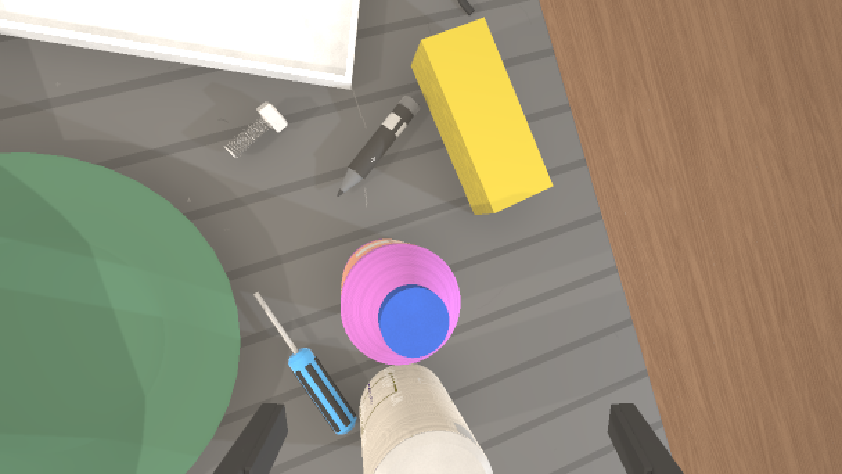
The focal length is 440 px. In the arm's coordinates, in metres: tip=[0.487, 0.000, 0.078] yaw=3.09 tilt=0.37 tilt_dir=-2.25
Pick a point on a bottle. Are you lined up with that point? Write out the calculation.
Bottle: pixel (405, 308)
Where the gripper would land: (410, 347)
Gap right in the image ≈ -0.002 m
Gap up in the image ≈ 0.016 m
Image right, in the arm's axes = (cos(yaw), sin(yaw)) = (cos(3.09), sin(3.09)) = (-0.999, 0.052)
Image up, in the arm's axes = (-sin(yaw), cos(yaw)) = (-0.052, -0.999)
Move = gap right × image right + gap up × image up = -0.002 × (-0.999, 0.052) + 0.016 × (-0.052, -0.999) = (0.001, -0.016) m
New position = tip + move = (0.487, 0.000) + (0.001, -0.016) = (0.488, -0.016) m
Length of the move = √(0.001² + (-0.016)²) = 0.016 m
Lined up (within 0.02 m)? 0.016 < 0.02, so yes
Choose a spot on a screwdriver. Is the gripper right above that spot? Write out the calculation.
Screwdriver: pixel (316, 381)
Where the gripper would land: (410, 347)
Gap right in the image ≈ -0.046 m
Gap up in the image ≈ -0.056 m
Image right, in the arm's axes = (cos(yaw), sin(yaw)) = (cos(3.09), sin(3.09)) = (-0.999, 0.052)
Image up, in the arm's axes = (-sin(yaw), cos(yaw)) = (-0.052, -0.999)
Move = gap right × image right + gap up × image up = -0.046 × (-0.999, 0.052) + (-0.056) × (-0.052, -0.999) = (0.049, 0.054) m
New position = tip + move = (0.487, 0.000) + (0.049, 0.054) = (0.536, 0.054) m
Length of the move = √(0.049² + 0.054²) = 0.073 m
Lined up (within 0.02 m)? 0.073 ≥ 0.02, so no
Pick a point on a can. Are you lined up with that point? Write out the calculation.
Can: pixel (416, 427)
Where the gripper would land: (410, 347)
Gap right in the image ≈ 0.009 m
Gap up in the image ≈ -0.053 m
Image right, in the arm's axes = (cos(yaw), sin(yaw)) = (cos(3.09), sin(3.09)) = (-0.999, 0.052)
Image up, in the arm's axes = (-sin(yaw), cos(yaw)) = (-0.052, -0.999)
Move = gap right × image right + gap up × image up = 0.009 × (-0.999, 0.052) + (-0.053) × (-0.052, -0.999) = (-0.006, 0.053) m
New position = tip + move = (0.487, 0.000) + (-0.006, 0.053) = (0.481, 0.053) m
Length of the move = √((-0.006)² + 0.053²) = 0.053 m
Lined up (within 0.02 m)? 0.053 ≥ 0.02, so no
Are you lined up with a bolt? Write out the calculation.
Bolt: pixel (258, 129)
Where the gripper would land: (410, 347)
Gap right in the image ≈ -0.086 m
Gap up in the image ≈ 0.118 m
Image right, in the arm's axes = (cos(yaw), sin(yaw)) = (cos(3.09), sin(3.09)) = (-0.999, 0.052)
Image up, in the arm's axes = (-sin(yaw), cos(yaw)) = (-0.052, -0.999)
Move = gap right × image right + gap up × image up = -0.086 × (-0.999, 0.052) + 0.118 × (-0.052, -0.999) = (0.080, -0.122) m
New position = tip + move = (0.487, 0.000) + (0.080, -0.122) = (0.567, -0.122) m
Length of the move = √(0.080² + (-0.122)²) = 0.146 m
Lined up (within 0.02 m)? 0.146 ≥ 0.02, so no
